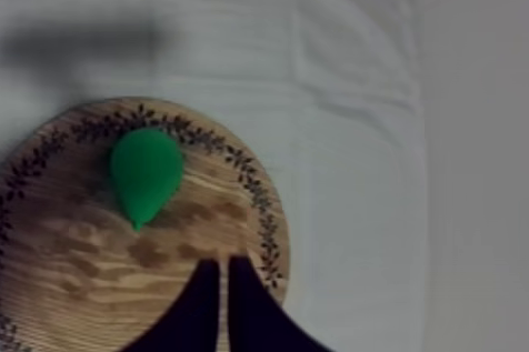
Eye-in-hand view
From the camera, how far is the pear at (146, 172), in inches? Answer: Approx. 13 inches.
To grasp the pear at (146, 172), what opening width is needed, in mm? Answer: Approx. 64 millimetres.
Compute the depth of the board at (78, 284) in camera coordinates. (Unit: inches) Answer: Approx. 14 inches.
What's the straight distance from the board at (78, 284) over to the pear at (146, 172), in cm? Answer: Approx. 12 centimetres.
